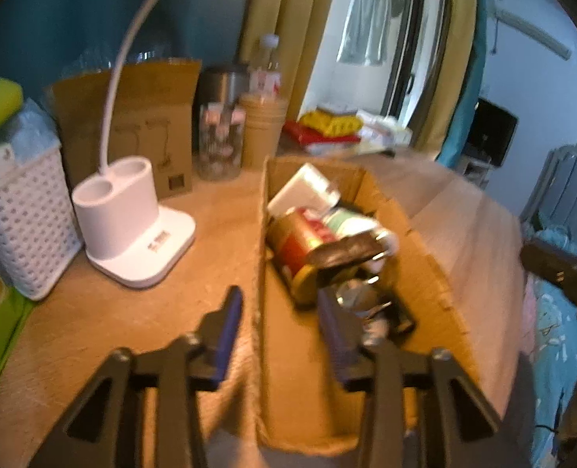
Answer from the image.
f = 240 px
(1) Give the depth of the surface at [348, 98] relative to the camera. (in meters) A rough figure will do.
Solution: 2.12 m
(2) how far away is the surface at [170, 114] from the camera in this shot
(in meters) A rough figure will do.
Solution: 0.22 m
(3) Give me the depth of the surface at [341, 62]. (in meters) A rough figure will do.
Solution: 1.97 m
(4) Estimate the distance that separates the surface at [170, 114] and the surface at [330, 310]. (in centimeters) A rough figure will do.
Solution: 26 cm
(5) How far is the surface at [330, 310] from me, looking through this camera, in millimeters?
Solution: 100 mm
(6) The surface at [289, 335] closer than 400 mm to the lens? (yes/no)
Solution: yes
